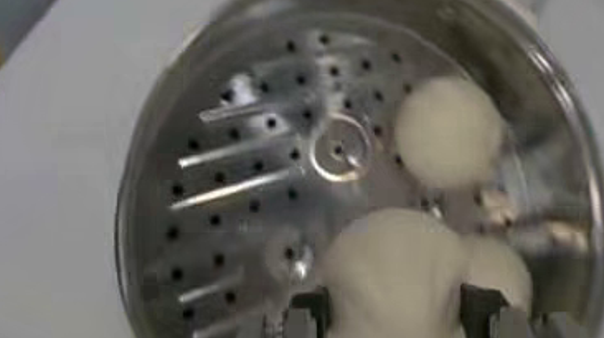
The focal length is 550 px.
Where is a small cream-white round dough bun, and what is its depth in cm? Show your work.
Location: (451, 122)
Opposite edges: (449, 76), (449, 188)
Size in the image = 188 − 76 = 112 px
Actual size ≈ 7.4 cm
Distance from the camera = focal length × actual size / size in the image = 550 × 7.4 / 112 = 36.3 cm
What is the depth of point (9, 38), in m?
0.848
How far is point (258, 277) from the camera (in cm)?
32.6
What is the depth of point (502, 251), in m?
0.369
